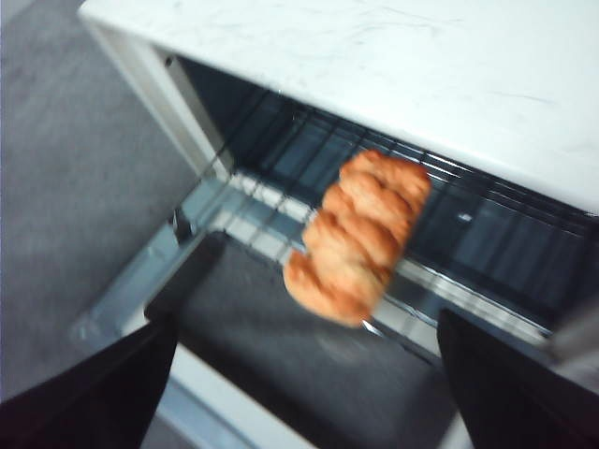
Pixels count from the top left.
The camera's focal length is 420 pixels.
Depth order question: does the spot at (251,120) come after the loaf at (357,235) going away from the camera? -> Yes.
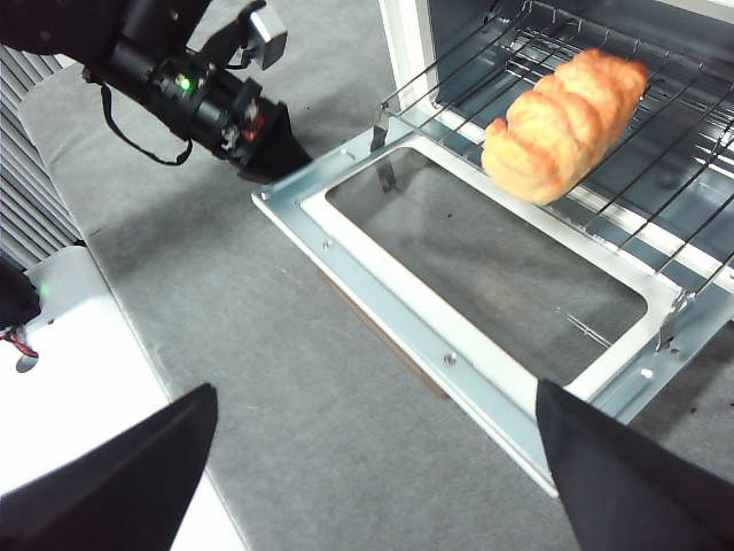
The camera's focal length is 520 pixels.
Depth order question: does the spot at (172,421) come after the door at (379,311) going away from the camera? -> No.
